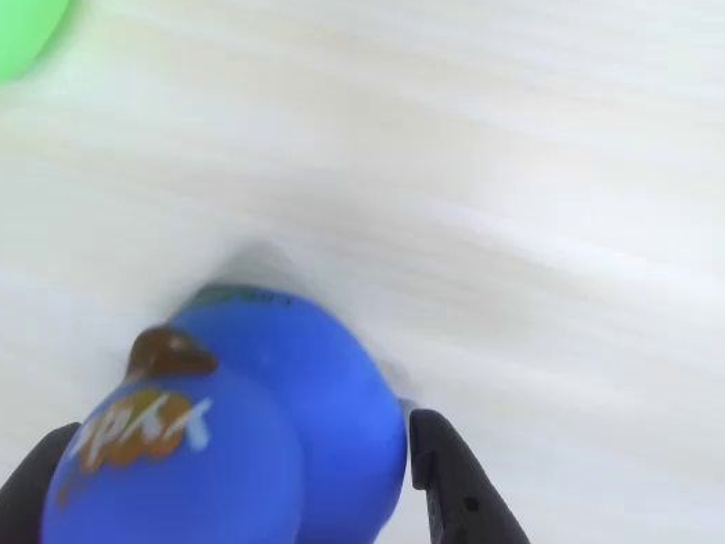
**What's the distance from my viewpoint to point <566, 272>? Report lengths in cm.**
12.0 cm

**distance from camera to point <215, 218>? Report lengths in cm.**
12.3 cm

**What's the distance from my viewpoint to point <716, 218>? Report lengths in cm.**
11.8 cm

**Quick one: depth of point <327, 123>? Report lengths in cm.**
12.2 cm

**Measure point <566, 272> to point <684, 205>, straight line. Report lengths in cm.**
3.0 cm

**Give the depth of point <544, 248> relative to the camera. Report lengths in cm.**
12.0 cm

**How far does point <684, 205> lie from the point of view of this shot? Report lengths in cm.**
11.8 cm

